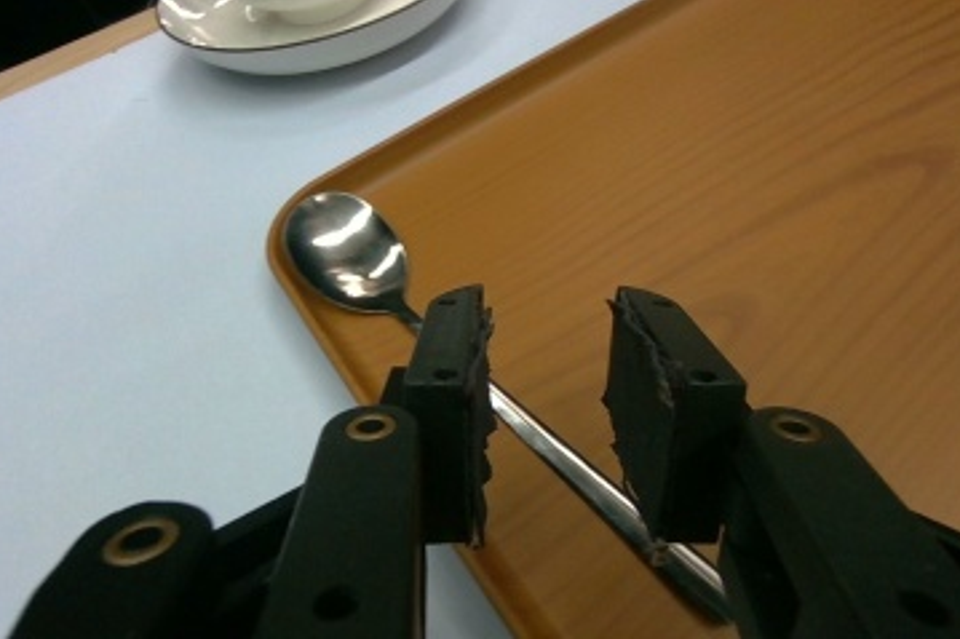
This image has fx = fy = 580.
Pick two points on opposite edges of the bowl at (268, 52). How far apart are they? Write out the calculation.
True size: about 12.7 cm
Edge pixels: (169, 36), (413, 36)
Size in the image = 413 - 169 = 244 px
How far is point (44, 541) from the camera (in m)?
0.175
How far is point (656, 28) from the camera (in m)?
0.281
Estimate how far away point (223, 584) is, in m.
0.063
